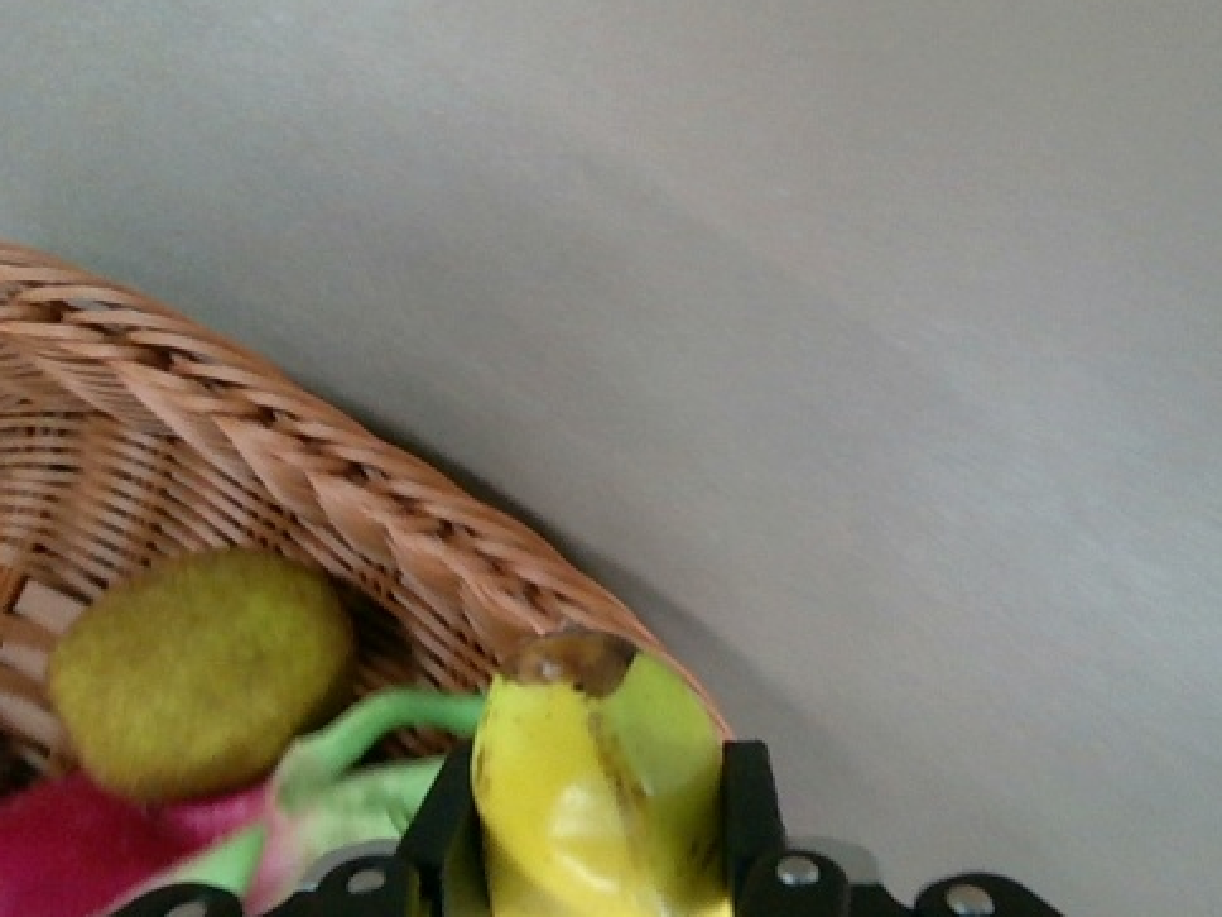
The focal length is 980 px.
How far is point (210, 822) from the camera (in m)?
0.230
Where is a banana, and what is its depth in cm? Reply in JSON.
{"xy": [594, 837], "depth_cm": 13.2}
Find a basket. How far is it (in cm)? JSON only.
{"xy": [162, 458], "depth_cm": 26.9}
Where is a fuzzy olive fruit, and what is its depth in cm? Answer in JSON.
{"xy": [203, 665], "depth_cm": 22.6}
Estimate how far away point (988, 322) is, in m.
0.268
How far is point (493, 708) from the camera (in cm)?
14.4
